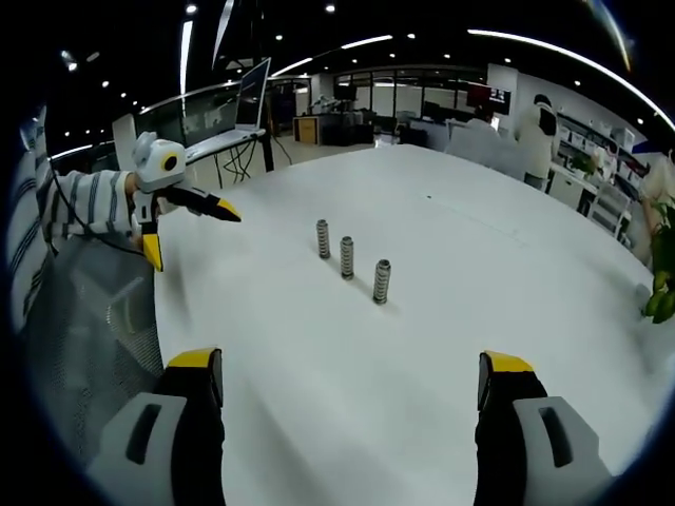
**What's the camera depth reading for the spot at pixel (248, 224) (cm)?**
Depth: 41.2 cm.

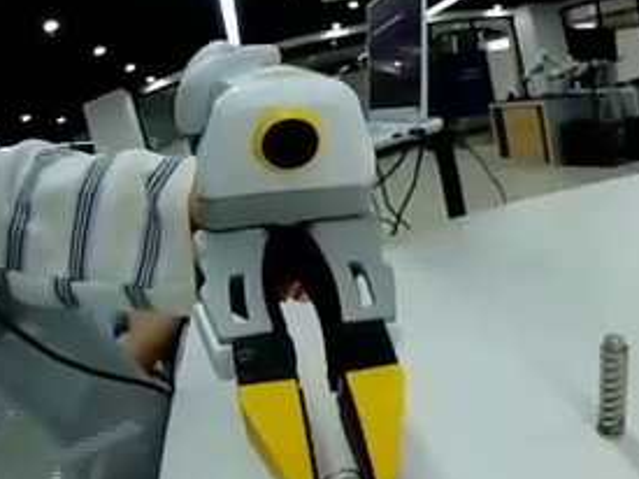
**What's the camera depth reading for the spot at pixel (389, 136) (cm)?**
Depth: 66.1 cm.

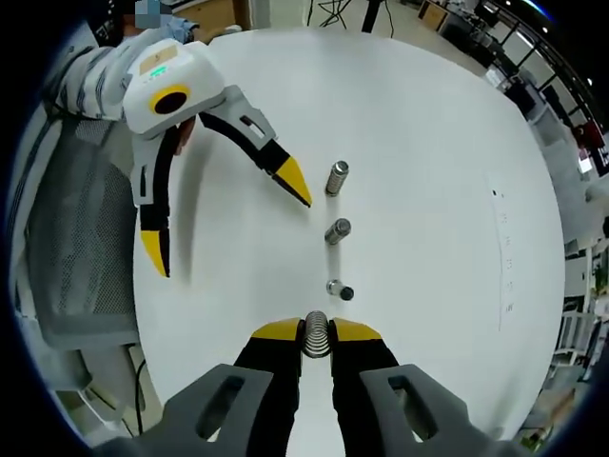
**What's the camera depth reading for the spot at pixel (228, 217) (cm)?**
Depth: 21.0 cm.

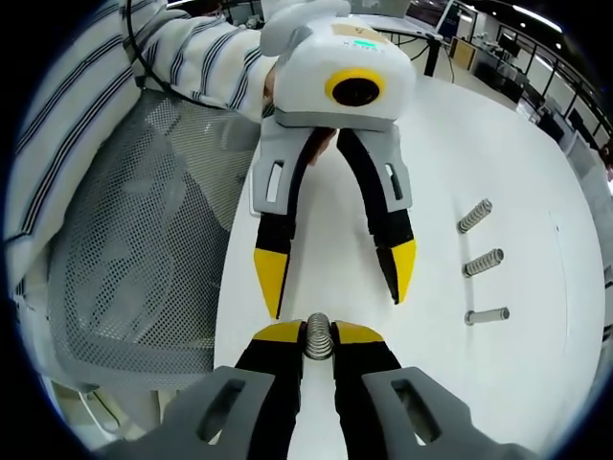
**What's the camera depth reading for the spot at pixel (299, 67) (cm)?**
Depth: 6.7 cm.

